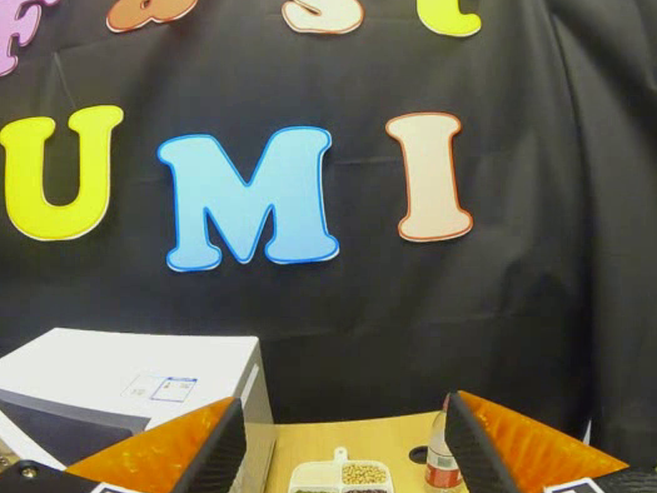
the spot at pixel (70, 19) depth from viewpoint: 67cm
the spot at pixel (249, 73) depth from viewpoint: 75cm
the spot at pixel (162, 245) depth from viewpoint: 76cm
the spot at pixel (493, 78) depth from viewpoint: 80cm
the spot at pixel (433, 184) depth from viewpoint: 80cm
